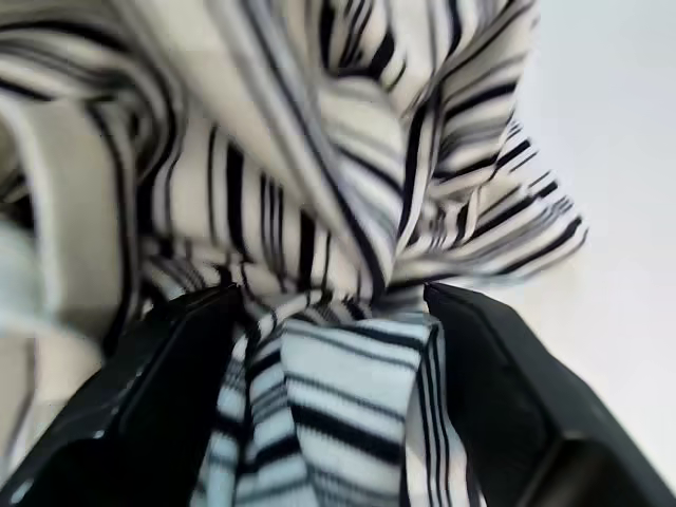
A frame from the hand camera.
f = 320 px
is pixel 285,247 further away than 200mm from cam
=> no
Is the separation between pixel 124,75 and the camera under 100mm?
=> yes
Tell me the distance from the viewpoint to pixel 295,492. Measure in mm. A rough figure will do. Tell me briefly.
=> I'd estimate 63mm.
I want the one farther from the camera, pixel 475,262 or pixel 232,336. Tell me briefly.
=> Looks like pixel 475,262.
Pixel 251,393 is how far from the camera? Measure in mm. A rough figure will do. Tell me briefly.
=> About 77mm from the camera.
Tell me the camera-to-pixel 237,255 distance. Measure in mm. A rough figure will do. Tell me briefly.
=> Approximately 93mm.
